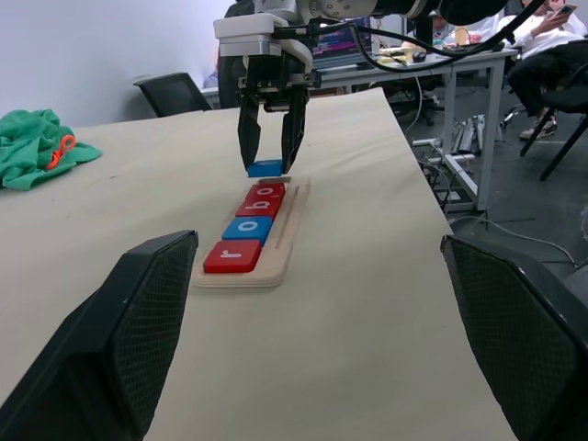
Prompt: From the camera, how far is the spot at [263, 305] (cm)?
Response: 19.3 centimetres

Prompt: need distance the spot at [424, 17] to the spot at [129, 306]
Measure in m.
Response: 0.395 metres

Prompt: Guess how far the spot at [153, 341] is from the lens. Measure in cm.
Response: 7.0 centimetres

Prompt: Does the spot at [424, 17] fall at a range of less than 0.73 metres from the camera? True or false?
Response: true

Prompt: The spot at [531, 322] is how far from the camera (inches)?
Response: 2.5 inches

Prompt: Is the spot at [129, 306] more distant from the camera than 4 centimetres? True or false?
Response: true

